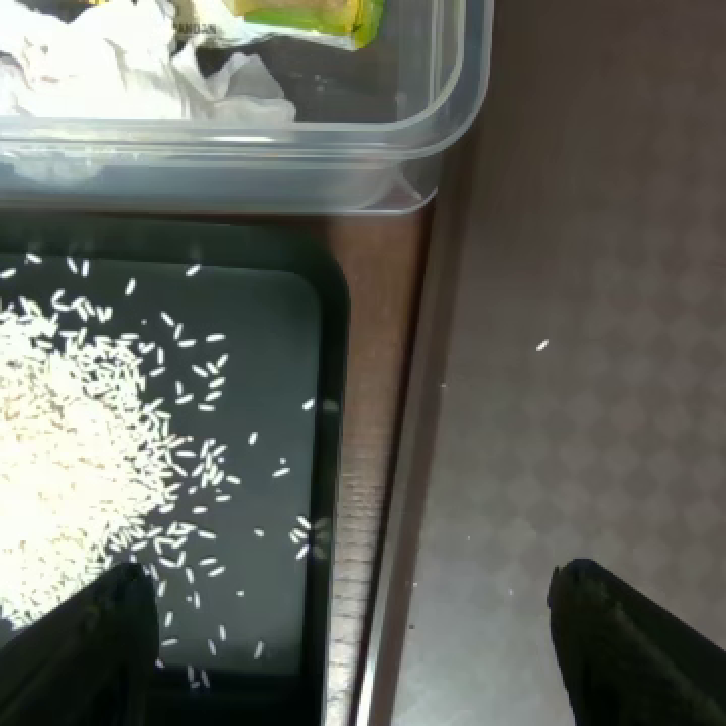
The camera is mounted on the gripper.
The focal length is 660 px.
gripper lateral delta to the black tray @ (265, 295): Left: 31 mm.
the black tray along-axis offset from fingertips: 167 mm.
